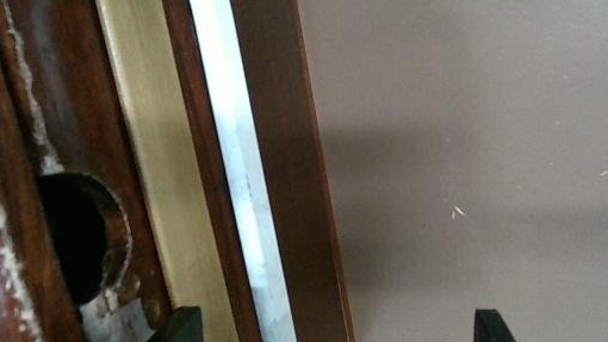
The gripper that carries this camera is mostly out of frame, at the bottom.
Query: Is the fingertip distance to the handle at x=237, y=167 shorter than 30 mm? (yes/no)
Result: no
